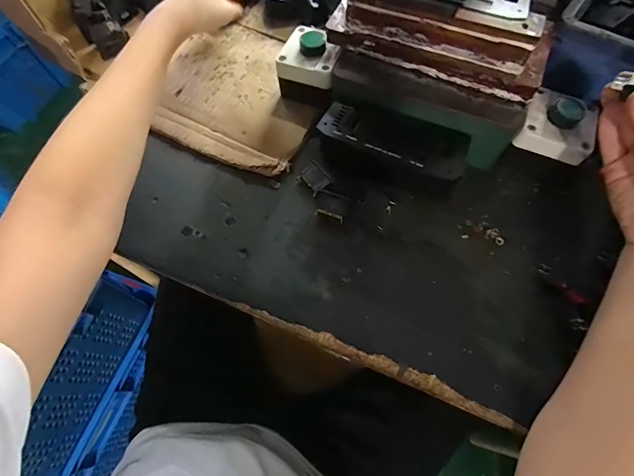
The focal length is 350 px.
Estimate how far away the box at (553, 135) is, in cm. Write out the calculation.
Edge pixels: (526, 116), (595, 139)
Real size ≈ 7.3 cm
Apparent size = sqrt((595 - 526)^2 + (139 - 116)^2) = 73 px
Distance from the camera = focal length * real size / apparent size = 350 * 7.3 / 73 = 35.0 cm
